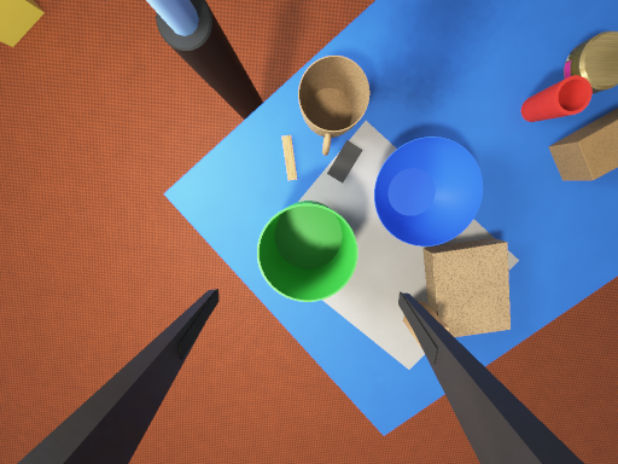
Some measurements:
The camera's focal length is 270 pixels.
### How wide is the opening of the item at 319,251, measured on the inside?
13.2 centimetres

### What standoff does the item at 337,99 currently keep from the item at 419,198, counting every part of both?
6.9 centimetres

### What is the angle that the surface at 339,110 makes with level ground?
0 deg

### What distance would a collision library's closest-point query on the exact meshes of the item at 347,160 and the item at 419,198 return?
5.8 centimetres

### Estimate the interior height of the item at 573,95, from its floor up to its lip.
6.8 centimetres

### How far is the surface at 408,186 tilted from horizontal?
0 deg

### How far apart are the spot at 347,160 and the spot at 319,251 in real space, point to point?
17.3 centimetres

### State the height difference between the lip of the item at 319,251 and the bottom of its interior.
13.6 centimetres

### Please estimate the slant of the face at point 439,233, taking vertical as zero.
25 deg

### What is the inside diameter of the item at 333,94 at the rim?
9.5 centimetres

